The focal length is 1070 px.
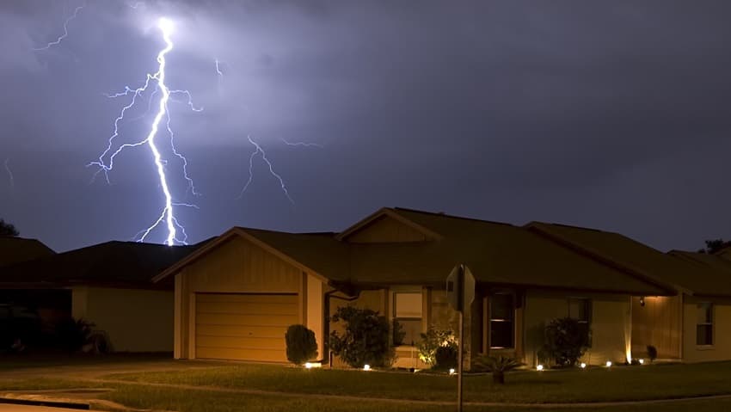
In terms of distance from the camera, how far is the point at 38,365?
99.3 ft

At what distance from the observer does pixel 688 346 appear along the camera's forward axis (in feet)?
124

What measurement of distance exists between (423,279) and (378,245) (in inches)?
188

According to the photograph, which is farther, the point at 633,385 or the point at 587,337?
the point at 587,337

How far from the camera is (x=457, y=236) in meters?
34.2

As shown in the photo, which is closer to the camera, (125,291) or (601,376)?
(601,376)

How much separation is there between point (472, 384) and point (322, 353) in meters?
6.90

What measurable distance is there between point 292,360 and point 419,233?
619 centimetres

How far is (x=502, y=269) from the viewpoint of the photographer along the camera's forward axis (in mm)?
31547

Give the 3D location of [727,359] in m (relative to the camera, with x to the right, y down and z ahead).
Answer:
(13.69, 5.80, 40.62)

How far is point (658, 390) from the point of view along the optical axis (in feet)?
78.0

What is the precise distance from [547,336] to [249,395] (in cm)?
1272

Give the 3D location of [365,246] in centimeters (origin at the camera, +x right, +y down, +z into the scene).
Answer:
(-1, 130, 3441)

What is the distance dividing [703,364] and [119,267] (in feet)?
68.5

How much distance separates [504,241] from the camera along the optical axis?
36.1 m

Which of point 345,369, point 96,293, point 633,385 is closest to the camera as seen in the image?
point 633,385

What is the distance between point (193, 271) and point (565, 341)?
11736 mm

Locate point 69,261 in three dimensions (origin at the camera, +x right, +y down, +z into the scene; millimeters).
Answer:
(-11175, 2076, 40469)

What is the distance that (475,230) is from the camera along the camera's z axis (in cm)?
3644

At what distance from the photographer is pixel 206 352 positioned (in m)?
33.5

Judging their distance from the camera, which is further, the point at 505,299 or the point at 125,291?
the point at 125,291

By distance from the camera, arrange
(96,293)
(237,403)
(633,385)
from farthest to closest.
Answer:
(96,293) → (633,385) → (237,403)

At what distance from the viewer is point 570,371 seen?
1225 inches
